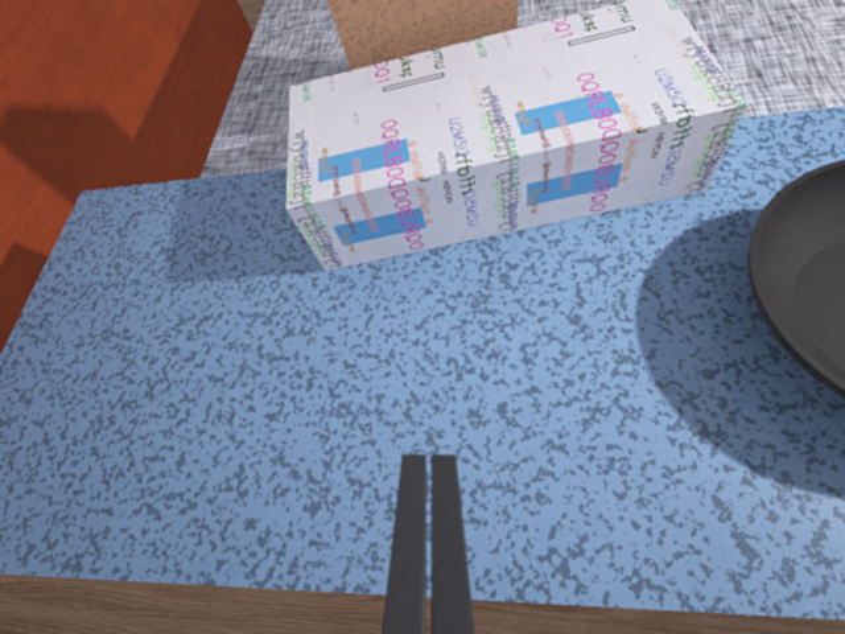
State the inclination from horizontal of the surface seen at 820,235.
32°.
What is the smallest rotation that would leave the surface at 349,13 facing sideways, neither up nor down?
0°.
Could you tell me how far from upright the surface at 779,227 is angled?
42°.
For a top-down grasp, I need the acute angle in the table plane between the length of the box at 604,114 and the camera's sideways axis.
7°.
